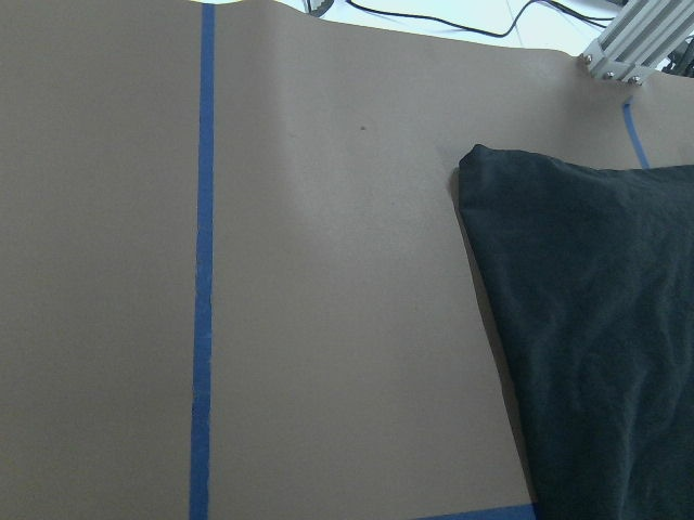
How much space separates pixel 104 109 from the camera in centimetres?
35.0

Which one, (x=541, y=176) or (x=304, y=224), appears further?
(x=541, y=176)

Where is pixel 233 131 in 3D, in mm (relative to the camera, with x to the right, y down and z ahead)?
(-83, -96, 370)

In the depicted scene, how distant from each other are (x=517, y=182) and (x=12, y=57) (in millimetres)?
386

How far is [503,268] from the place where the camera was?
1.219 ft

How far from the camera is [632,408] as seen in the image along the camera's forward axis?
35.5cm

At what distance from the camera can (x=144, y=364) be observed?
287mm

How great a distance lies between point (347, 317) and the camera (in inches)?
13.02

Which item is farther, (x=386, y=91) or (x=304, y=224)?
(x=386, y=91)

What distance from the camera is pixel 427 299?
352 millimetres

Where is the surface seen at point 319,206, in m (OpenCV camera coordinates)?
(-0.020, -0.041, 0.362)

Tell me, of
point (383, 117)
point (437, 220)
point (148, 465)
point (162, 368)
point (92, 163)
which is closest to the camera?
point (148, 465)

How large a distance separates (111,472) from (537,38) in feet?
2.35

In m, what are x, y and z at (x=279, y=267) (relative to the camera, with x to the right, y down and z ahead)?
(-0.045, 0.003, 0.334)

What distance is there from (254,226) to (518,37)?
21.01 inches

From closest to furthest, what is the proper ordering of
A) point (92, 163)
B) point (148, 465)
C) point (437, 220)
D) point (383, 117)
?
point (148, 465) → point (92, 163) → point (437, 220) → point (383, 117)

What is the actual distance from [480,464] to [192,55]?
0.36m

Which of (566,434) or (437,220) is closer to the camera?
(566,434)

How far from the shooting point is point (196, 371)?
29.3cm

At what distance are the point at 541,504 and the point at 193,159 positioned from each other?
320 mm

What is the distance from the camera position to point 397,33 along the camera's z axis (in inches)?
18.25

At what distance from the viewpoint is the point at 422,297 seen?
35.2 cm

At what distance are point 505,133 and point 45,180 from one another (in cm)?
36.0
